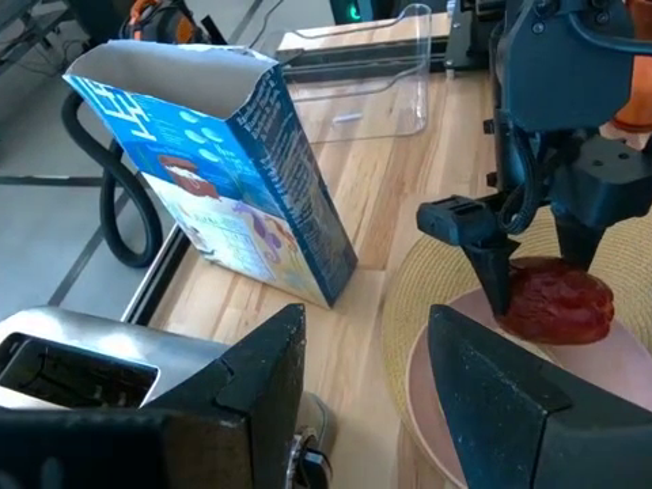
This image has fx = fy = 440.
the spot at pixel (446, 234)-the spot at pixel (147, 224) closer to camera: the spot at pixel (446, 234)
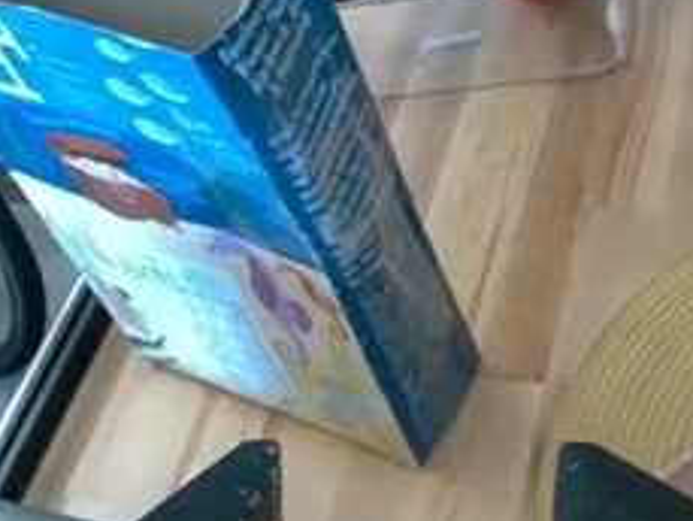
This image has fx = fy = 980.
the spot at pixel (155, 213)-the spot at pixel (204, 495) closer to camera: the spot at pixel (204, 495)
